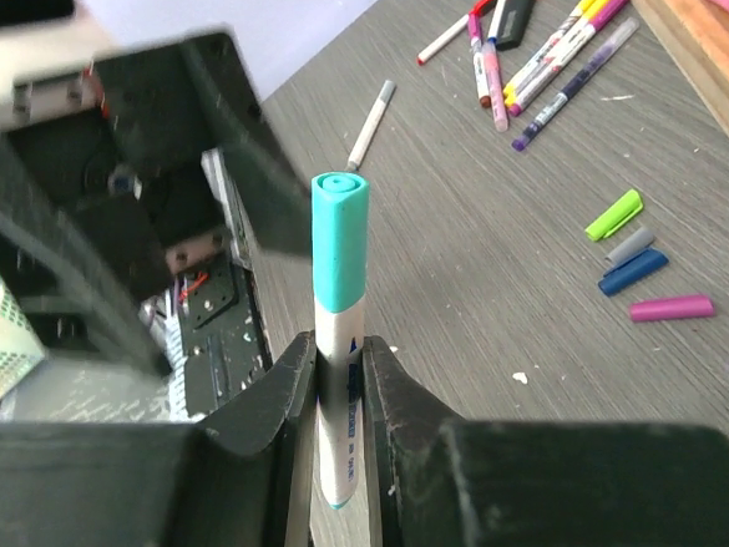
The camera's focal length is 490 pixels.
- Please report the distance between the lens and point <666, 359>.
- 29.0 cm
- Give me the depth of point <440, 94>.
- 52.1 cm
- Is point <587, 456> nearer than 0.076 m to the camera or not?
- yes
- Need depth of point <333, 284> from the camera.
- 11.0 cm
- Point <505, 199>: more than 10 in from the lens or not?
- yes
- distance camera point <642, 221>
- 33.9 cm
